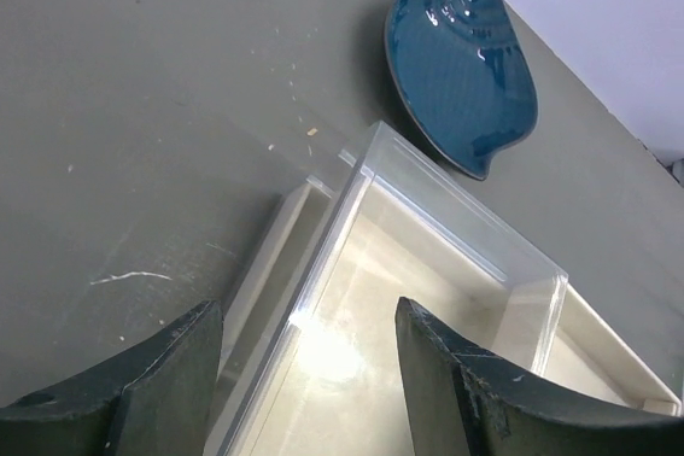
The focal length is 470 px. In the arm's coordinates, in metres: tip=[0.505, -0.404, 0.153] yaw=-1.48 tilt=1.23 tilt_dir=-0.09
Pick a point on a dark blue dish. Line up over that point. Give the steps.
Dark blue dish: pixel (455, 54)
Going straight down, the gripper lands at: (208, 352)
Gap right in the image ≈ 0.190 m
Gap up in the image ≈ 0.255 m
Image right, in the arm's axes = (cos(yaw), sin(yaw)) = (cos(-1.48), sin(-1.48)) = (0.091, -0.996)
Image up, in the arm's axes = (-sin(yaw), cos(yaw)) = (0.996, 0.091)
Move = gap right × image right + gap up × image up = 0.190 × (0.091, -0.996) + 0.255 × (0.996, 0.091) = (0.271, -0.166) m
Goal = tip + move = (0.505, -0.404) + (0.271, -0.166) = (0.776, -0.570) m
Distance to move = √(0.271² + (-0.166)²) = 0.318 m
Already lined up (within 0.02 m)? 0.318 ≥ 0.02, so no
